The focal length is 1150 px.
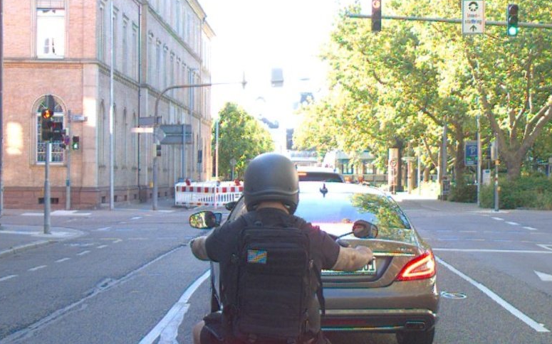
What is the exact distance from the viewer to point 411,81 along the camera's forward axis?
70165mm

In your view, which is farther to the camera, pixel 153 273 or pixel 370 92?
pixel 370 92

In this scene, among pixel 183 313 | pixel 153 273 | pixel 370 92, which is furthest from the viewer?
pixel 370 92

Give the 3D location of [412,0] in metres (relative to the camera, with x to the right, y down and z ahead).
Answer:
(6.27, -7.52, 52.44)

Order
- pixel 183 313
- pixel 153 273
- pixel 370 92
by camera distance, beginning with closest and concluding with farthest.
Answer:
1. pixel 183 313
2. pixel 153 273
3. pixel 370 92

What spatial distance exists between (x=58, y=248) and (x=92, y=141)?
915 inches

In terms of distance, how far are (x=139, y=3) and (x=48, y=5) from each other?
11.9 metres

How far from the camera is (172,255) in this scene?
896 inches

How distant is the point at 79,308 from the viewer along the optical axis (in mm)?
13783

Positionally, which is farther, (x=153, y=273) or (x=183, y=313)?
(x=153, y=273)

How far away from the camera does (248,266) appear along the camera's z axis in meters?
5.05

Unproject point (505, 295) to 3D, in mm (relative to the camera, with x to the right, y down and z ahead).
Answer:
(2997, 1539, 14901)

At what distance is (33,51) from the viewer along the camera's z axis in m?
48.7

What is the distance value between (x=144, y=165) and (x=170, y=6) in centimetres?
1434

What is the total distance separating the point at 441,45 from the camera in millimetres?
60123

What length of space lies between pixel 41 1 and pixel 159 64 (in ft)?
60.5

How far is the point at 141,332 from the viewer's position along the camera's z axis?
11.6 metres

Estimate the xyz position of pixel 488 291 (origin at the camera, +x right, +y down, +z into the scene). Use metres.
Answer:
(2.87, 1.53, 15.40)

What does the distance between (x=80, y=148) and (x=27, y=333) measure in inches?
1468

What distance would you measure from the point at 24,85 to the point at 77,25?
3271 millimetres

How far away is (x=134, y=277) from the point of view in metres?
17.9

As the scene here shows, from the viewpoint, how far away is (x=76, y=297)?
15.1 metres
